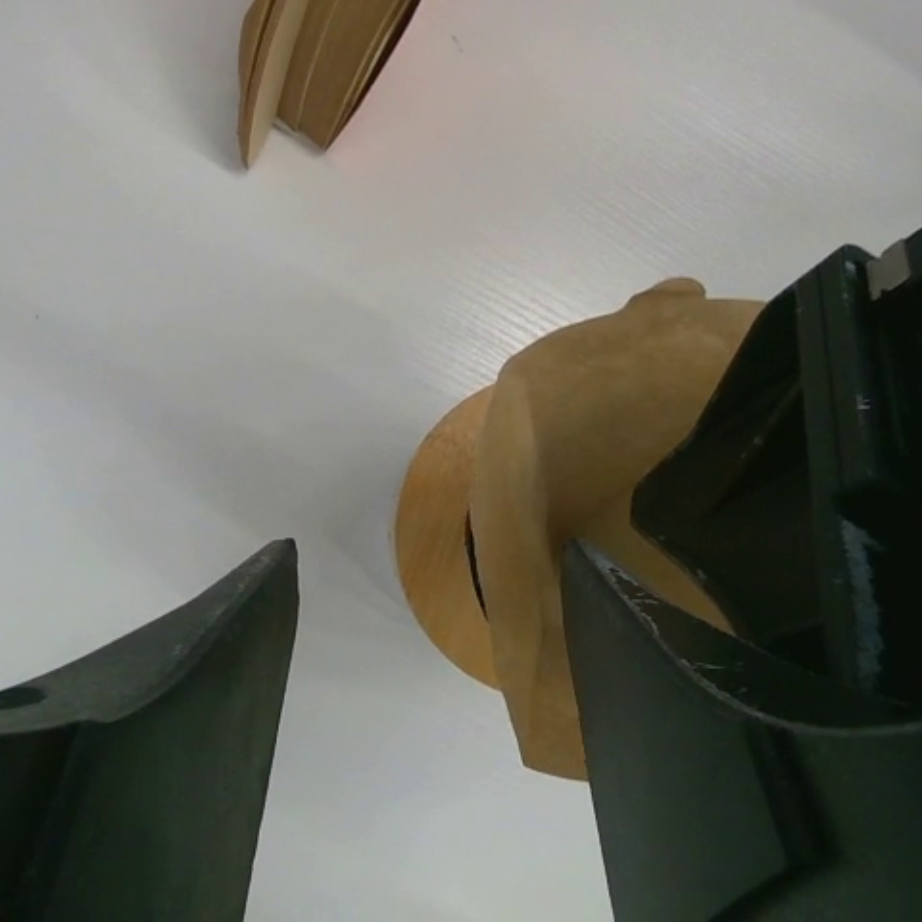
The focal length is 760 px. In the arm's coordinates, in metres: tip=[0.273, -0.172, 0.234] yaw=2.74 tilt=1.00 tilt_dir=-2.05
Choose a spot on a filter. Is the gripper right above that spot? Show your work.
Filter: at (584, 442)
Spot straight below the gripper: (391, 554)
Gap right in the picture ≈ 0.041 m
Gap up in the picture ≈ 0.026 m
Picture right, in the arm's axes = (cos(yaw), sin(yaw)) = (cos(2.74), sin(2.74)) = (-0.920, 0.391)
Picture up, in the arm's axes = (-sin(yaw), cos(yaw)) = (-0.391, -0.920)
Move = gap right × picture right + gap up × picture up = 0.041 × (-0.920, 0.391) + 0.026 × (-0.391, -0.920) = (-0.048, -0.008) m
Target = tip + move = (0.273, -0.172) + (-0.048, -0.008) = (0.225, -0.180) m
Length of the move = √((-0.048)² + (-0.008)²) = 0.049 m
Lined up (within 0.02 m)? 0.049 ≥ 0.02, so no
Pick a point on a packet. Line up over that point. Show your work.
Packet: at (314, 58)
Spot straight below the gripper: (391, 554)
Gap right in the picture ≈ -0.031 m
Gap up in the picture ≈ 0.221 m
Picture right, in the arm's axes = (cos(yaw), sin(yaw)) = (cos(2.74), sin(2.74)) = (-0.920, 0.391)
Picture up, in the arm's axes = (-sin(yaw), cos(yaw)) = (-0.391, -0.920)
Move = gap right × picture right + gap up × picture up = -0.031 × (-0.920, 0.391) + 0.221 × (-0.391, -0.920) = (-0.058, -0.215) m
Target = tip + move = (0.273, -0.172) + (-0.058, -0.215) = (0.215, -0.387) m
Length of the move = √((-0.058)² + (-0.215)²) = 0.223 m
Lined up already (within 0.02 m)? 0.223 ≥ 0.02, so no
